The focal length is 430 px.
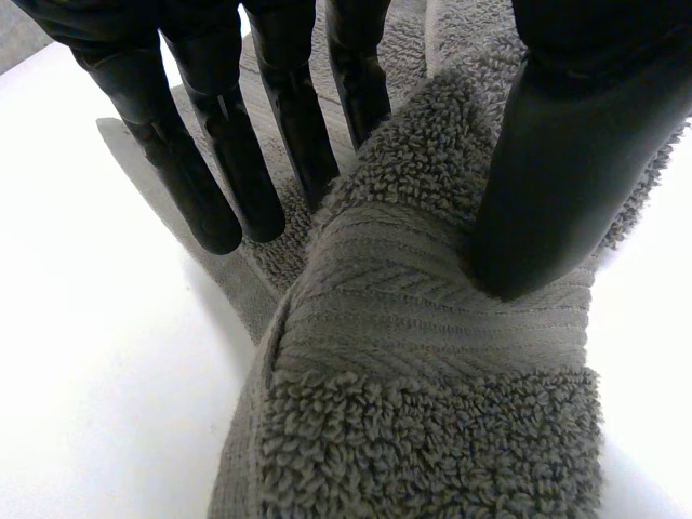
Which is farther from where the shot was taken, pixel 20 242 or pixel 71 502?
pixel 20 242

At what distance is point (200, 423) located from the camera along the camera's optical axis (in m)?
0.217

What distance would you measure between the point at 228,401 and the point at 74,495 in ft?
0.279

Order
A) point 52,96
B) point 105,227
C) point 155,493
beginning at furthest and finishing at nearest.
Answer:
point 52,96 > point 105,227 > point 155,493

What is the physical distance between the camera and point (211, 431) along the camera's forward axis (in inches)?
8.40

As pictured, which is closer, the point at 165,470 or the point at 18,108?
the point at 165,470

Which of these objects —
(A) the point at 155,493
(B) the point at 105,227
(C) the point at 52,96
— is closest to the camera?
(A) the point at 155,493

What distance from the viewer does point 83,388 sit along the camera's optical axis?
0.774 feet

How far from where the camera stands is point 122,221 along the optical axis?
0.299m

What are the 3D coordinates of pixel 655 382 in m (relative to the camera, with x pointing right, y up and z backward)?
(0.132, -0.051, -0.180)

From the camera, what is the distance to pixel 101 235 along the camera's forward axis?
0.970 feet

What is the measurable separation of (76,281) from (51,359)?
5.3 cm

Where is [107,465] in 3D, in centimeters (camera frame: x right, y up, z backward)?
(-12.1, -10.2, -21.2)

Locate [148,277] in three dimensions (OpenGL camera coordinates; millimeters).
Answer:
(-126, -9, -270)

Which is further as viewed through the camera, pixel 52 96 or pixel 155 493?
pixel 52 96

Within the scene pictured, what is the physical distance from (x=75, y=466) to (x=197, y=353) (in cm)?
8.0

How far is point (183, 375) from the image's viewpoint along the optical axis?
232 mm

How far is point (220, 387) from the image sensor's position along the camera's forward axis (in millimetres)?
225

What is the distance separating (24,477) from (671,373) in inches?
12.28

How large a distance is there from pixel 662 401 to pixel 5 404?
33.1 centimetres

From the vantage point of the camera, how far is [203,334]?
243mm

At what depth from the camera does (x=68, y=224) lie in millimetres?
307

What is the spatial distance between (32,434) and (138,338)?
0.070m
